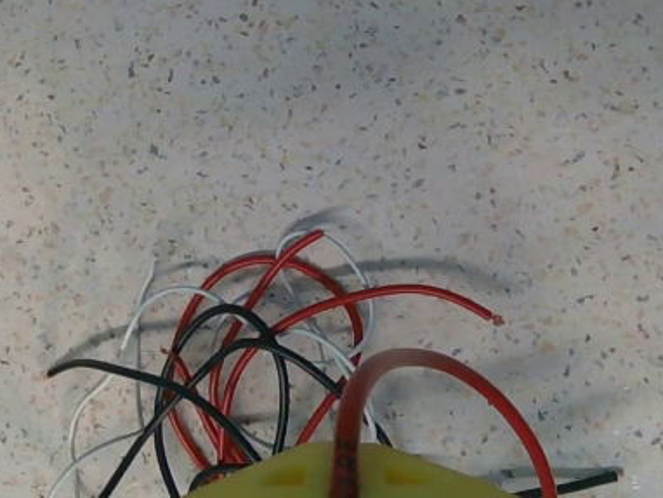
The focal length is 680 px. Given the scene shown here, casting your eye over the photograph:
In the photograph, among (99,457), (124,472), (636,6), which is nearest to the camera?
(636,6)

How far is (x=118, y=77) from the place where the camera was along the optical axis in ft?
0.836

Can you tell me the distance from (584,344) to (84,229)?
0.608 feet

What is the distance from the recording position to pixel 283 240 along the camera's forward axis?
24.3cm

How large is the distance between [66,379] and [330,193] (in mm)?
126

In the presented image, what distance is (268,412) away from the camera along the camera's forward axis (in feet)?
0.810

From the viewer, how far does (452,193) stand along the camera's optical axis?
9.08 inches

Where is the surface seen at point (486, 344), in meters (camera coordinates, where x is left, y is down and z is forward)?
(-0.052, 0.032, 0.230)

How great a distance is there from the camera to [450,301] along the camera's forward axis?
229 mm

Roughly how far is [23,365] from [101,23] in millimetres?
136

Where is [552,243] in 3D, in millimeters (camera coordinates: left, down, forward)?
(-73, -2, 224)

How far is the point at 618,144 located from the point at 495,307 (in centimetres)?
6.7

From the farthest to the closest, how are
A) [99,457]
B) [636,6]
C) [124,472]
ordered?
[99,457]
[124,472]
[636,6]

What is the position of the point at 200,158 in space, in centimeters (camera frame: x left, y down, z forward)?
(4.8, -3.3, 24.9)

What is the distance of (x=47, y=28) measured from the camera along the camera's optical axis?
0.854 ft

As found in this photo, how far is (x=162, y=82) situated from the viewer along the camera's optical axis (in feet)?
0.824

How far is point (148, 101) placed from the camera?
25.3 centimetres

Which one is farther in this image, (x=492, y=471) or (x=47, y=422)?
(x=47, y=422)

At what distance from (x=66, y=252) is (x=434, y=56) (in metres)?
0.156

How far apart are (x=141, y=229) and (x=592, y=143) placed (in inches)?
6.41

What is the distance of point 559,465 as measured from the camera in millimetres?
226

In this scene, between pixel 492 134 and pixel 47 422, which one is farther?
pixel 47 422

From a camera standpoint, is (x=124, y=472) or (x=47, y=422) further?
(x=47, y=422)
